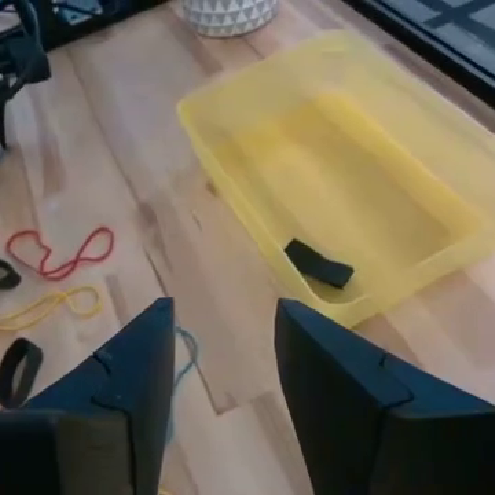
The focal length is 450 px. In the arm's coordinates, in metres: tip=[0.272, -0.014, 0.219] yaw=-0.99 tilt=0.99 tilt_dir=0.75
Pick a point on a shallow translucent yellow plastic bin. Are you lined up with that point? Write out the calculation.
Shallow translucent yellow plastic bin: pixel (352, 167)
Spot straight below the gripper: (294, 470)
Gap right in the picture ≈ 0.087 m
Gap up in the picture ≈ 0.255 m
Picture right, in the arm's axes = (cos(yaw), sin(yaw)) = (cos(-0.99), sin(-0.99)) = (0.549, -0.836)
Picture up, in the arm's axes = (-sin(yaw), cos(yaw)) = (0.836, 0.549)
Move = gap right · picture right + gap up · picture up = 0.087 · (0.549, -0.836) + 0.255 · (0.836, 0.549) = (0.261, 0.067) m
Target = tip + move = (0.272, -0.014) + (0.261, 0.067) = (0.533, 0.053) m
Length of the move = √(0.261² + 0.067²) = 0.269 m
Lined up (within 0.02 m)? 0.269 ≥ 0.02, so no
